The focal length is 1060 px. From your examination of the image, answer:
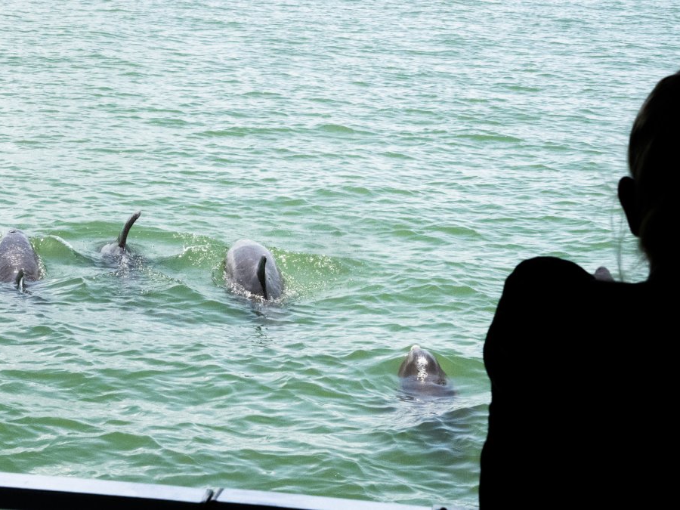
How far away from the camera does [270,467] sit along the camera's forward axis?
22.2 ft

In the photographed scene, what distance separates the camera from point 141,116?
56.2 ft

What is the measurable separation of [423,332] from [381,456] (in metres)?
2.47

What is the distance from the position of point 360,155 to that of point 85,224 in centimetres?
488

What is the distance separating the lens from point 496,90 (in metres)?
19.9

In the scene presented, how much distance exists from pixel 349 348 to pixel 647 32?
70.8 feet

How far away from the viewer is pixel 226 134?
1630 cm

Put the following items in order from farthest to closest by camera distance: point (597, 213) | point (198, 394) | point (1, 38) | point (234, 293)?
point (1, 38) > point (597, 213) > point (234, 293) > point (198, 394)

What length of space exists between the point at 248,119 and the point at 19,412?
10.4m

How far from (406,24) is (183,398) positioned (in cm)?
2149

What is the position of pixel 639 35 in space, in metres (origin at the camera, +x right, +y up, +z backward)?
(7.64, 5.59, -26.97)

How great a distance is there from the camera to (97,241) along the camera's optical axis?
11.2m

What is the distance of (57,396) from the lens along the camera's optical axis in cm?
767

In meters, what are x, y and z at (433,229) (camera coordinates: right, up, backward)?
(1.08, 0.30, -12.24)

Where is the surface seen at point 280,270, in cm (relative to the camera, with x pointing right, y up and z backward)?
(-58, -15, -1038)

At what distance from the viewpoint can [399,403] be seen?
24.8 feet

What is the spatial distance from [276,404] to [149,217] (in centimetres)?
496

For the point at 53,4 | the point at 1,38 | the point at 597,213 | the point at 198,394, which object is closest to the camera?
the point at 198,394

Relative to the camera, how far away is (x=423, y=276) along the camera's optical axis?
35.0 ft

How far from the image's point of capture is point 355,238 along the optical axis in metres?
11.8

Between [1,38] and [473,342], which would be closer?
[473,342]

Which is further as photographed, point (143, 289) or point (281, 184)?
point (281, 184)

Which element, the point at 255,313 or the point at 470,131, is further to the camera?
the point at 470,131
